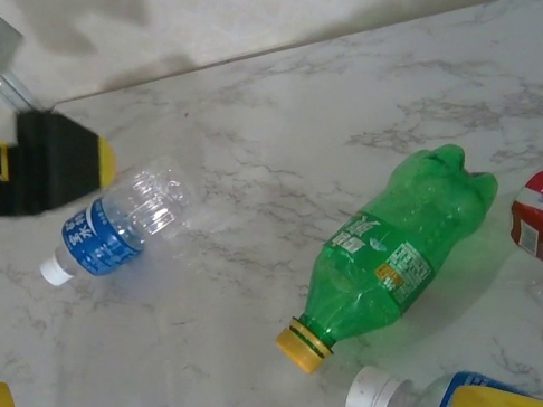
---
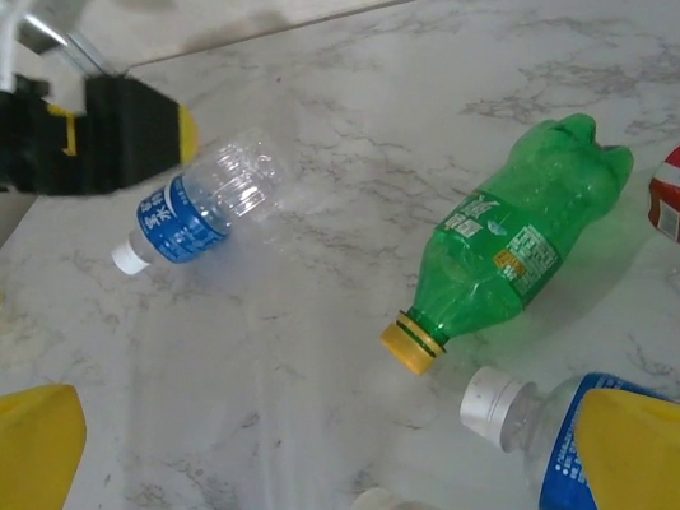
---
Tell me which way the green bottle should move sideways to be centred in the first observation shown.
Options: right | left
left
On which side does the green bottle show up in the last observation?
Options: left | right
right
